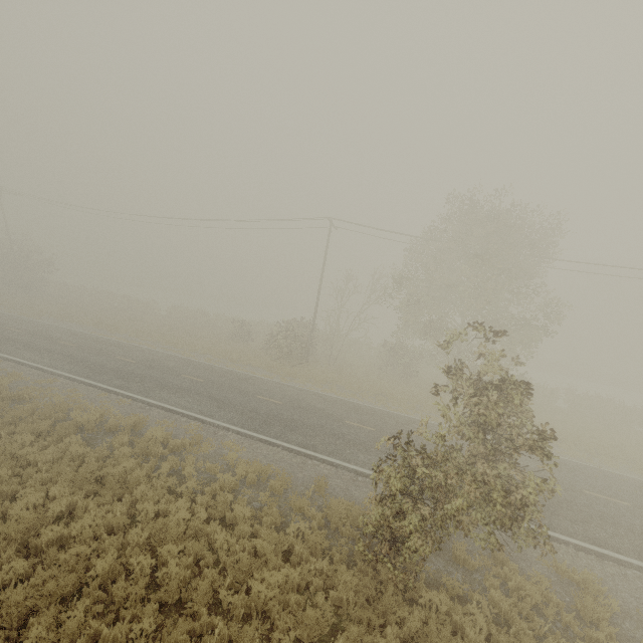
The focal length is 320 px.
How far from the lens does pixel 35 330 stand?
23.5 meters

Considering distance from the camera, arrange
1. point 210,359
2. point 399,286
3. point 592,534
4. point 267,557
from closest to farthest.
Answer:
1. point 267,557
2. point 592,534
3. point 399,286
4. point 210,359

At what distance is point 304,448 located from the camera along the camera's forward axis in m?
12.9

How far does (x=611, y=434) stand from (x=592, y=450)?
579cm

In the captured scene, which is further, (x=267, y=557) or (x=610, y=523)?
(x=610, y=523)

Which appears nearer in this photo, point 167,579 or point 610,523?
point 167,579

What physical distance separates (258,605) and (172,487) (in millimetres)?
4692

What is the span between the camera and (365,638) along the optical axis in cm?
626

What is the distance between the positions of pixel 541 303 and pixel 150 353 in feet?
84.1

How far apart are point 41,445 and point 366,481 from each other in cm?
1099

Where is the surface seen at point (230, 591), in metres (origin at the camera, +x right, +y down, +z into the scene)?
(-1.98, 5.89, 7.02)

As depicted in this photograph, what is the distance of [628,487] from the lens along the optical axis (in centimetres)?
1385

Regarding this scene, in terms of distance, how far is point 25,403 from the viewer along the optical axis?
1316 cm

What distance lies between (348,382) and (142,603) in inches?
701

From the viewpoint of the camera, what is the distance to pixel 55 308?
31.2 m

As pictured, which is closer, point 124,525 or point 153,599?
point 153,599

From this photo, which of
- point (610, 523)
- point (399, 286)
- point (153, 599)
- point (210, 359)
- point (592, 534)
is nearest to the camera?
point (153, 599)

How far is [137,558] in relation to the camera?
6.86m

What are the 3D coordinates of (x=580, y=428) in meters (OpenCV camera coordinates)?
(17.06, 7.06, 21.20)

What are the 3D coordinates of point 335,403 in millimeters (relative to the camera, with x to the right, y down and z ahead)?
(777, 4692, 18422)

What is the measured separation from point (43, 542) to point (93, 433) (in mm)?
5408
